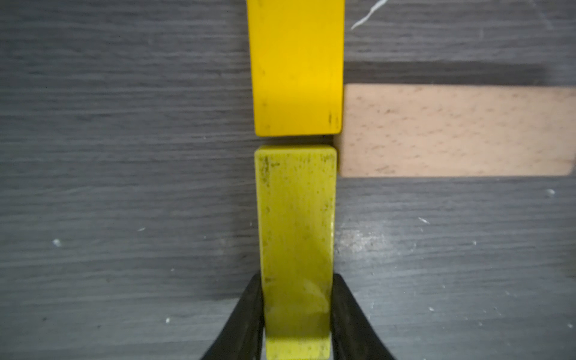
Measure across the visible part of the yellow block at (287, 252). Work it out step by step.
True size ≈ 2.6 cm
Endpoints: (260, 253), (333, 252)
Apparent size = √((333 - 260)² + (253 - 252)²) = 73 px
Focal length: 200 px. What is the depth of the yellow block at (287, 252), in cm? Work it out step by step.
Depth = focal length × true size / apparent size = 200 × 2.6 / 73 = 7.1 cm
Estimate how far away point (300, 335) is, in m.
0.079
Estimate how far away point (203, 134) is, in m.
0.076
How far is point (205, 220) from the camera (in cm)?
8.3
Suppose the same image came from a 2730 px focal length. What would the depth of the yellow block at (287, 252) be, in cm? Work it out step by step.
Depth = focal length × true size / apparent size = 2730 × 2.6 / 73 = 97.2 cm
